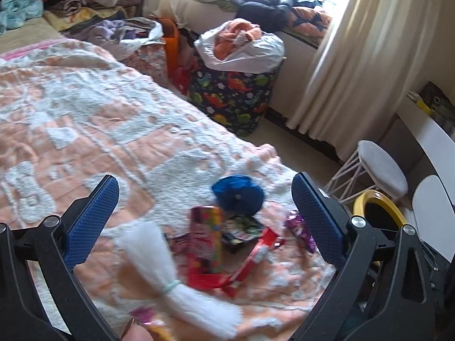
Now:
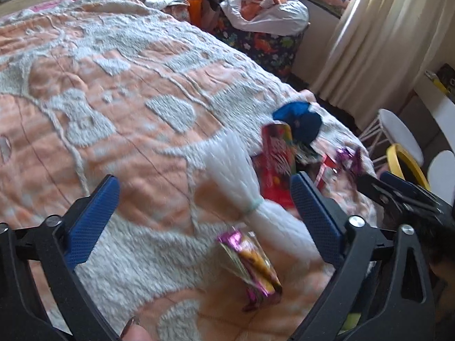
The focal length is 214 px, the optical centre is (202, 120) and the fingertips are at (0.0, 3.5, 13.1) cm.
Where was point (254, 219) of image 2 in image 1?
[167, 300]
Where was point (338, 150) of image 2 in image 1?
[289, 216]
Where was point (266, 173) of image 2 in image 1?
[189, 255]
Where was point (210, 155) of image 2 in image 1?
[127, 244]
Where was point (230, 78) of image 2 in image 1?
[172, 148]
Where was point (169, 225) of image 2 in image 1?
[96, 295]
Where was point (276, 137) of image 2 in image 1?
[200, 222]
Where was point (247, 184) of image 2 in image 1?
[161, 270]
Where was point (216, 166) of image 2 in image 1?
[132, 253]
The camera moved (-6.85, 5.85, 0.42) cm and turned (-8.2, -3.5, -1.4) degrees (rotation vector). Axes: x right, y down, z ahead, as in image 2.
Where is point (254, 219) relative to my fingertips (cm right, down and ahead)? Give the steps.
Same point in image 1: (167, 300)
Lens distortion: too large to triangulate
Depth by eye: about 15.7 cm
Right of the camera: about 4.2 cm
Down from the camera: about 8.1 cm
Offset = (right, down, depth) - fingertips = (4.2, 8.1, 15.7) - (0.0, 3.5, 13.1) = (4.2, 4.6, 2.6) cm
Is that point where the fingertips would close? no
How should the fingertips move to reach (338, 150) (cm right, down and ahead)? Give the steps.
Same point in image 1: (289, 216)
Lens distortion: too large to triangulate
Depth by eye: about 28.3 cm
Right of the camera: about 21.3 cm
Down from the camera: about 4.8 cm
Offset = (right, down, depth) - fingertips = (21.3, 4.8, 28.3) - (0.0, 3.5, 13.1) = (21.3, 1.3, 15.2) cm
Is that point where the fingertips would close? no
